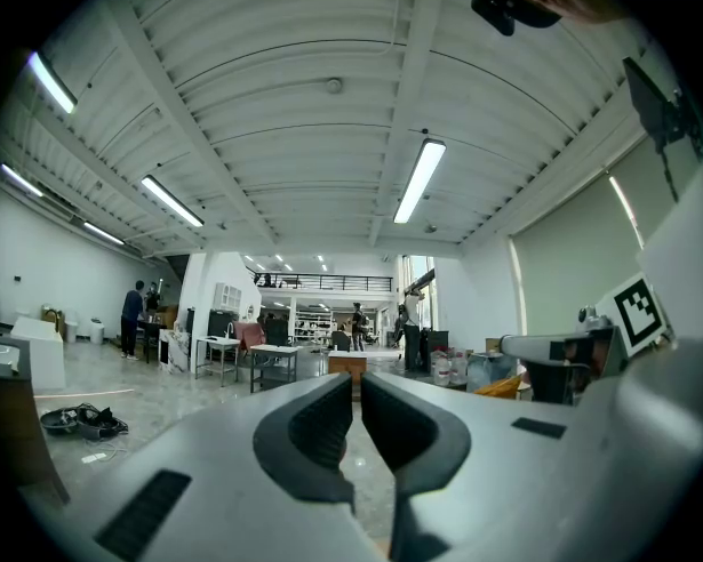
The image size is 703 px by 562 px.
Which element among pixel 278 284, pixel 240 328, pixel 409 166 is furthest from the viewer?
pixel 278 284

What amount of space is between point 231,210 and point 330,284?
4.378 metres

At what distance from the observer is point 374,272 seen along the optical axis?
653.7cm

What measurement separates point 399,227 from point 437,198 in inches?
38.69

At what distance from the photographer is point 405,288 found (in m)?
6.325

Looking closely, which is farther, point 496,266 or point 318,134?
point 496,266

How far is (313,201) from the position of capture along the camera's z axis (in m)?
2.406

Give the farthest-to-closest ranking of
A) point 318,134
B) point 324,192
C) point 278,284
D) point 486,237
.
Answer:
point 278,284 → point 486,237 → point 324,192 → point 318,134

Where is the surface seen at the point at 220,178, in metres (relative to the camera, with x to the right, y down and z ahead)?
(-1.571, -1.227, 1.605)

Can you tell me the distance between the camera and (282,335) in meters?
3.360

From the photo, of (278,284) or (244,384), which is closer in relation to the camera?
(244,384)

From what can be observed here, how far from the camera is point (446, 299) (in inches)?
163.61

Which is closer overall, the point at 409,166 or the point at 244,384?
the point at 409,166

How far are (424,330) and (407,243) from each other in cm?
193.9

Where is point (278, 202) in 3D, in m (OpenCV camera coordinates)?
(-1.119, -1.200, 2.413)

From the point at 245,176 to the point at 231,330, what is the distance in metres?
2.838

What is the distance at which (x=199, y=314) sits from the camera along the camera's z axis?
299.7cm

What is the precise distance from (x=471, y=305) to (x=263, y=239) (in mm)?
4506

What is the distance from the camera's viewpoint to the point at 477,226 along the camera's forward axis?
107.07 inches

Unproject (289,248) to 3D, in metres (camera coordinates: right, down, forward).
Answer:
(-1.260, -0.667, 3.401)

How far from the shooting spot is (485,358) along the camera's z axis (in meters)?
1.897

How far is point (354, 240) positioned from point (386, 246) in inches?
26.01

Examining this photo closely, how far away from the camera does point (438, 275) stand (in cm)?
463.1
